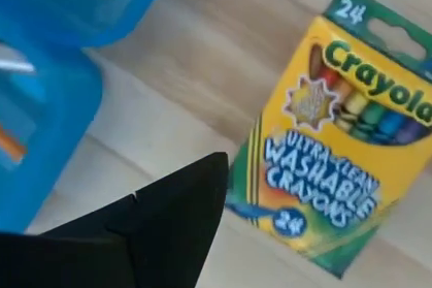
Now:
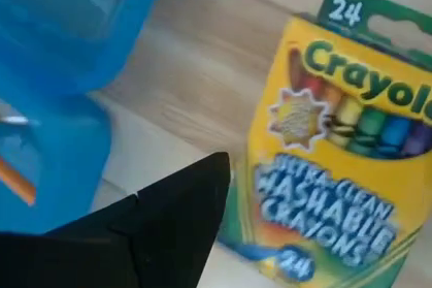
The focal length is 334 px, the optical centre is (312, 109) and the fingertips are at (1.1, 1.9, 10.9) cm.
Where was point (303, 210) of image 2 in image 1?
[304, 179]
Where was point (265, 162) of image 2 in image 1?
[276, 136]
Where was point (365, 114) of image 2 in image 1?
[368, 106]
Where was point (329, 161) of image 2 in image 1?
[332, 141]
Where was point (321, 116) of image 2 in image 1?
[331, 103]
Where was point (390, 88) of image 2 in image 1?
[392, 88]
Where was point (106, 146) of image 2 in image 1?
[97, 101]
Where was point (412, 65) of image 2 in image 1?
[410, 71]
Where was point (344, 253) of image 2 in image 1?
[333, 216]
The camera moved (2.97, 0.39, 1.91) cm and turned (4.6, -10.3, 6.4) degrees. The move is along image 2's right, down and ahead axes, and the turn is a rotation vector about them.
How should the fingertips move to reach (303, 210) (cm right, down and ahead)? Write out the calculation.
Same point in image 1: (304, 179)
Lens distortion: small
Corrected for the turn = (304, 179) rotated by (-4.6, 10.3, -6.4) degrees = (375, 206)
Parallax in x = 375 - 303 = 72 px
Pixels from centre = 375 - 312 = 63 px
Depth = (focal length * move right - pixels from centre * move ahead) / parallax = (334 * 2.97 - 63 * 1.91) / 72 = (991.98 - 120.33) / 72 = 871.65 / 72 = 12.1 cm
Right of the camera = (x - centre x) * depth / focal length = (303 - 312) * 12.1 / 334 = -0.3 cm
Down from the camera = (y - centre y) * depth / focal length = (210 - 109) * 12.1 / 334 = 3.7 cm
Offset = (right, down, depth) - fingertips = (-0.3, 3.7, 12.1) - (1.1, 1.9, 10.9) = (-1.4, 1.8, 1.2) cm
Would closing now pinch that exact spot? no
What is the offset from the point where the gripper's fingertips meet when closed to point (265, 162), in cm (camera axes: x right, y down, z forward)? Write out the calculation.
Same point in image 1: (276, 136)
Lens distortion: small
Corrected for the turn = (276, 136) rotated by (-4.6, 10.3, -6.4) degrees = (341, 164)
Parallax in x = 341 - 265 = 76 px
Pixels from centre = 341 - 312 = 29 px
Depth = (focal length * move right - pixels from centre * move ahead) / parallax = (334 * 2.97 - 29 * 1.91) / 76 = (991.98 - 55.39) / 76 = 936.59 / 76 = 12.3 cm
Right of the camera = (x - centre x) * depth / focal length = (265 - 312) * 12.3 / 334 = -1.7 cm
Down from the camera = (y - centre y) * depth / focal length = (162 - 109) * 12.3 / 334 = 2.0 cm
Offset = (right, down, depth) - fingertips = (-1.7, 2.0, 12.3) - (1.1, 1.9, 10.9) = (-2.8, 0.1, 1.4) cm
Would closing now pinch that exact spot? maybe
